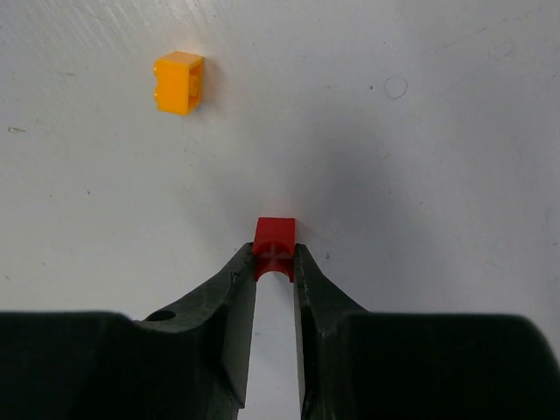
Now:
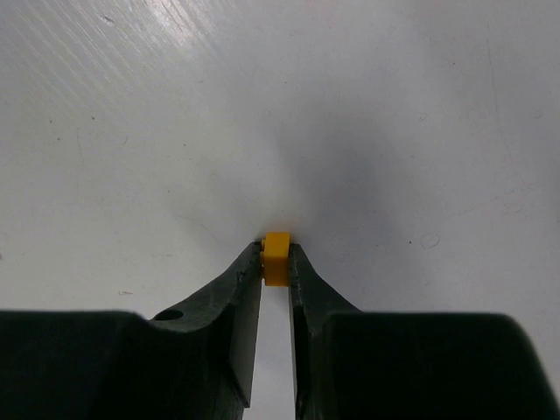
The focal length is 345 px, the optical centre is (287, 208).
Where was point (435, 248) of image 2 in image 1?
[403, 101]
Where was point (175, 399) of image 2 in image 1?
on the gripper
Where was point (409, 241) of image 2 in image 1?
[373, 85]
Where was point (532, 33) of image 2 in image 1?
out of view
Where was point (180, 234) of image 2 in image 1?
[84, 38]
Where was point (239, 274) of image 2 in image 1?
on the gripper
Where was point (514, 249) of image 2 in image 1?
[498, 115]
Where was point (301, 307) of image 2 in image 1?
on the gripper
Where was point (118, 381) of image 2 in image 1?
on the gripper
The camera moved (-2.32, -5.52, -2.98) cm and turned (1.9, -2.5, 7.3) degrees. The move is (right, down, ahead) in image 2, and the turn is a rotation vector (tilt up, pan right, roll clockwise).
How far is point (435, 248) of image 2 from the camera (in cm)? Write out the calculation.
Match in image 1: (403, 101)
Lens distortion: small
Corrected for the turn = (403, 101) rotated by (-1.9, 2.5, -7.3) degrees = (405, 97)
Shift in y = 97 − 248 = -151 px
Pixels from centre = 97 − 208 = -111 px
Depth = (focal length × move down − pixels from centre × move ahead) ÷ shift = (345 × (-5.52) − (-111) × (-2.98)) ÷ (-151) = (-1904.4 − 330.78) ÷ (-151) = -2235.18 ÷ (-151) = 14.8 cm
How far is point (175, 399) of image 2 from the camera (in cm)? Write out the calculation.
Match in image 1: it moves with the camera, so can't triangulate
Estimated depth ≈ 5.0 cm
